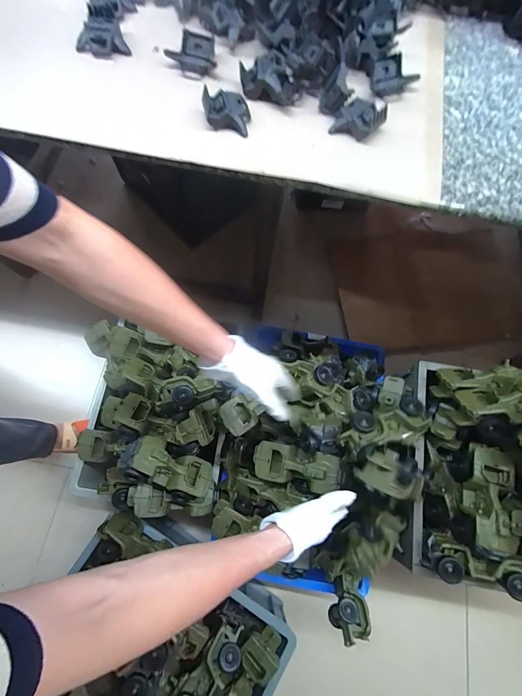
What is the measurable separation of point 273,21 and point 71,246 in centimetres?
39.3

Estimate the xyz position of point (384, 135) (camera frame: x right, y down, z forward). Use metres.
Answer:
(0.154, -0.263, 0.391)

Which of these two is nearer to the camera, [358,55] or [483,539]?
[358,55]

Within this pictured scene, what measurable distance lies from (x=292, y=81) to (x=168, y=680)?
3.404 feet

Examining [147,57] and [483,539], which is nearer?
[147,57]

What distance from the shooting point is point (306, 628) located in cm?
79.3

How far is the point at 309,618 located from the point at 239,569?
70.4cm

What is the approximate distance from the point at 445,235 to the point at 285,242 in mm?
618

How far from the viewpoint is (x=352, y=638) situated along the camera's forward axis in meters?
0.620

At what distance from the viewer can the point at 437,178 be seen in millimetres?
382

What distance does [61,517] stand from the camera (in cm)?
83.5

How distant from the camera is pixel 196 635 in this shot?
1.914 ft

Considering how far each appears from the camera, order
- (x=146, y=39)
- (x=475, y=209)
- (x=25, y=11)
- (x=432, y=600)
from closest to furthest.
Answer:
(x=475, y=209), (x=146, y=39), (x=25, y=11), (x=432, y=600)

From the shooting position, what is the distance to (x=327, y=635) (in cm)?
78.8

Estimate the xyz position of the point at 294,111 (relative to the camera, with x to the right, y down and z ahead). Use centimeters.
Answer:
(4.3, -30.3, 40.4)

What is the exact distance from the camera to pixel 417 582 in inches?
35.05

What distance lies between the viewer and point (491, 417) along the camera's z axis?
56.4 cm

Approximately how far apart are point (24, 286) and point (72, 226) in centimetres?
107.3

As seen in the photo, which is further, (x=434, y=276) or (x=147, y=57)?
(x=434, y=276)

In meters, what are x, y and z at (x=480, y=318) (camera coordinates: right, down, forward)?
(0.770, -0.101, 1.087)

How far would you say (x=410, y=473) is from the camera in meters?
0.495

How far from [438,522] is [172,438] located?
58.0 cm

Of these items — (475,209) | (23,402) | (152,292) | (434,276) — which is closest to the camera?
(152,292)
